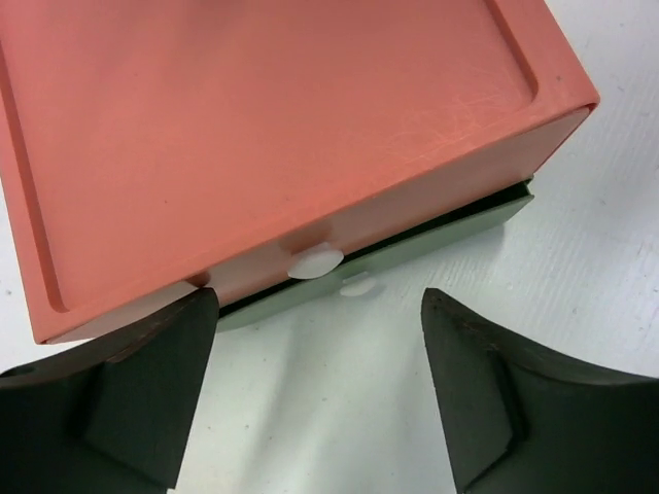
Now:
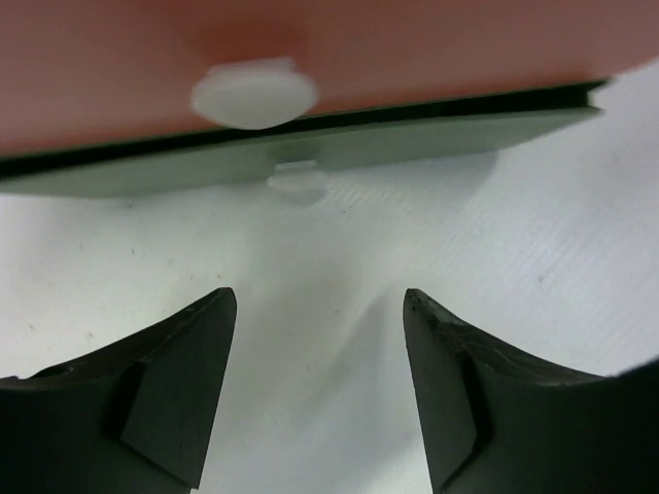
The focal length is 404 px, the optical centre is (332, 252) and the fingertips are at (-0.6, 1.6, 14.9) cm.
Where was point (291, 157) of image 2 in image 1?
[351, 273]
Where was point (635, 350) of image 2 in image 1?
out of view
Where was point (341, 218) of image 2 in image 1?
[401, 301]
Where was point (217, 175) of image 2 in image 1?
[309, 295]
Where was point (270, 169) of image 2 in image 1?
[340, 283]
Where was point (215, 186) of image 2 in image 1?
[310, 302]
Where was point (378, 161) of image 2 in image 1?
[414, 255]
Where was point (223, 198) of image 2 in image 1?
[316, 308]
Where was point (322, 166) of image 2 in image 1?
[372, 273]
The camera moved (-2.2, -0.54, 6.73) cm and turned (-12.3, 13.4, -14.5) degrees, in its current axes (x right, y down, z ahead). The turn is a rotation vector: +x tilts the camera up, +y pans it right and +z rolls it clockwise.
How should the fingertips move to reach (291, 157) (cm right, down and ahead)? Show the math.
Match in image 1: (351, 273)
Lens distortion: small
Without the rotation = (351, 273) rotated by (12.3, -13.4, 14.5) degrees = (261, 178)
Disparity in x = 261 - 291 = -30 px
Pixels from centre = 261 - 332 = -71 px
Depth = (focal length * move right - pixels from centre * move ahead) / disparity = (404 * (-2.2) - (-71) * 6.73) / (-30) = (-888.8 - (-477.83)) / (-30) = -410.97 / (-30) = 13.7 cm
Right of the camera = (x - centre x) * depth / focal length = (291 - 332) * 13.7 / 404 = -1.4 cm
Down from the camera = (y - centre y) * depth / focal length = (157 - 252) * 13.7 / 404 = -3.2 cm
From the fingertips = (right, down, depth) - fingertips = (-1.4, -3.2, 13.7) - (-0.6, 1.6, 14.9) = (-0.8, -4.8, -1.2) cm
Between the fingers? no
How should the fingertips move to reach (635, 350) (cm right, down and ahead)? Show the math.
Match in image 1: out of view, so can't triangulate
Depth ~ 18.5 cm
Right of the camera ~ 14.1 cm
Down from the camera ~ 4.6 cm
From the fingertips = (right, down, depth) - fingertips = (14.1, 4.6, 18.5) - (-0.6, 1.6, 14.9) = (14.7, 3.0, 3.6) cm
Between the fingers? no
